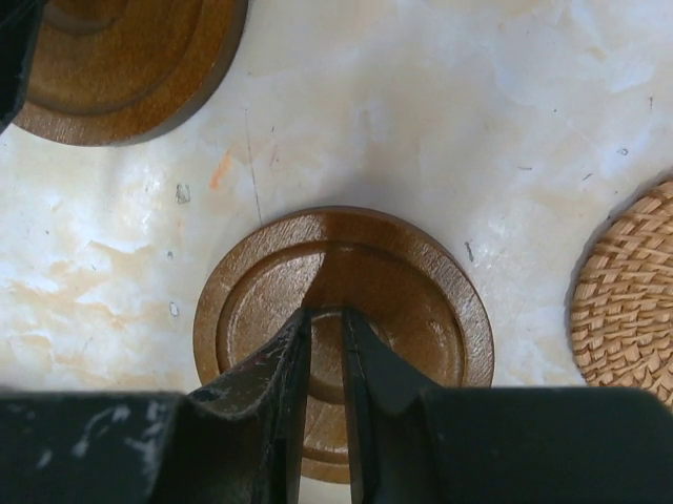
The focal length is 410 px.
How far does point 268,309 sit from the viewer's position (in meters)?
0.152

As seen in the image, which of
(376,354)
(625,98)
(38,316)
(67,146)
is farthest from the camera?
(38,316)

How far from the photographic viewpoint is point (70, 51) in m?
0.130

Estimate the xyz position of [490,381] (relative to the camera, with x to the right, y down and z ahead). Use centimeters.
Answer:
(5.5, 4.5, 14.6)

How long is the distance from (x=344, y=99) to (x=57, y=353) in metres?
0.163

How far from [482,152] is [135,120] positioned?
11.4 centimetres

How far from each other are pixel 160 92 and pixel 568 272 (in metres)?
0.148

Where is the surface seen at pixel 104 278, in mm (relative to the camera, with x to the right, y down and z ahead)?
(-94, 9, 165)

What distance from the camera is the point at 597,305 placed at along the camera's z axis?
0.138 metres

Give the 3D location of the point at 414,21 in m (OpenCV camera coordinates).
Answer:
(0.024, -0.072, 0.125)

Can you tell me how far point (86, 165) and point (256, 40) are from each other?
7.9 cm

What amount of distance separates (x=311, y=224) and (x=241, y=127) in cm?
4.1

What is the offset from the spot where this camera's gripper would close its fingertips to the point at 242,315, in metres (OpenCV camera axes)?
(-0.031, 0.002, 0.005)

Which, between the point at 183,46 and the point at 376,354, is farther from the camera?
the point at 183,46

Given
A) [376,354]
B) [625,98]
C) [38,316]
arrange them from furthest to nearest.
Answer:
[38,316] > [625,98] > [376,354]

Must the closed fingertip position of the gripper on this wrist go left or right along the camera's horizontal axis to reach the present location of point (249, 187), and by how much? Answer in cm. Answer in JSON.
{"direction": "left", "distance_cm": 2.7}

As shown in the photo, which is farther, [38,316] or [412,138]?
[38,316]

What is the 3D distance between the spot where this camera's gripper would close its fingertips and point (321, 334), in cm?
0.9

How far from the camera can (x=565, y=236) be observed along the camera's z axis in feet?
0.448

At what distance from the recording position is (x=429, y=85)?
0.130 meters

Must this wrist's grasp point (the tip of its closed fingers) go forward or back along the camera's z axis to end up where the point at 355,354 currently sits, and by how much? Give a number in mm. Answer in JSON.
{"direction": "back", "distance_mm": 53}

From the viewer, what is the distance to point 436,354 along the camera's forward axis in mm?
146

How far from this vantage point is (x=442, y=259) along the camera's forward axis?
0.448 ft

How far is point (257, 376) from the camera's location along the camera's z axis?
0.082m

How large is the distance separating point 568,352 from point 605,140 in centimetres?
7.4

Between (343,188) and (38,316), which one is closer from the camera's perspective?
(343,188)

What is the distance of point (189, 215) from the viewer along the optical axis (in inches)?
6.01
